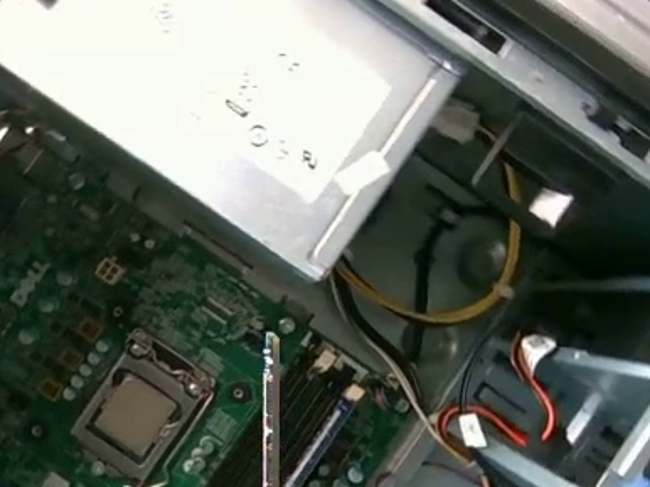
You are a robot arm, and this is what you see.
Give me the width of the processor socket located at column 155, row 393, please.
A: 1 inch
B: 2 inches
B
From this vantage point, how far off is the motherboard?
A: 14 inches
B: 19 inches
C: 10 inches
D: 27 inches
A
Based on this photo, what's the distance between the motherboard located at column 54, row 470 and the processor socket located at column 155, row 393?
A: 3 inches
B: 9 inches
C: 5 inches
A
What depth does the camera see the processor socket located at column 155, row 393 at?
A: 8 inches
B: 38 inches
C: 13 inches
D: 23 inches
C
